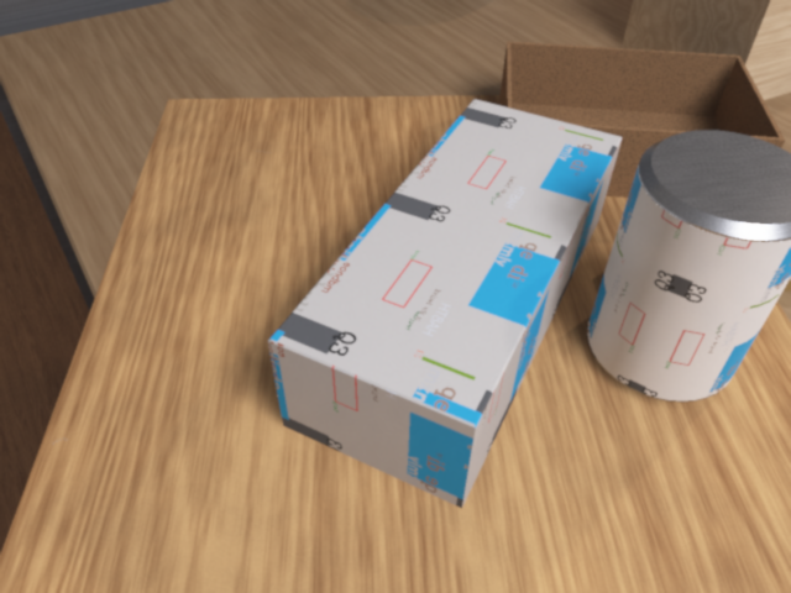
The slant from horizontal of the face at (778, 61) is 90 degrees.
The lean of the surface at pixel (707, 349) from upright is 0 degrees.
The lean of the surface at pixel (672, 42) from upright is 0 degrees.
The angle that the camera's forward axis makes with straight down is 45 degrees.
